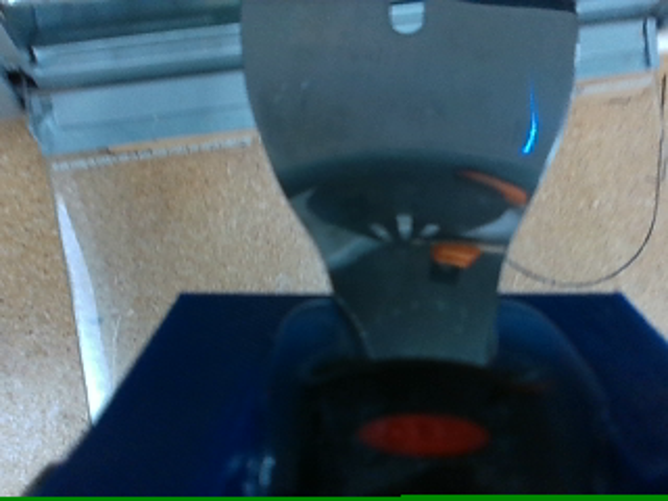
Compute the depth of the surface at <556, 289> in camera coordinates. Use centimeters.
Looks like 35.8 centimeters.
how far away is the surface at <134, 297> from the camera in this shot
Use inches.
It's 12.5 inches away.
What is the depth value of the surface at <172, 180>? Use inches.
It's roughly 13.0 inches from the lens.
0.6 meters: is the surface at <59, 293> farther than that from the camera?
no
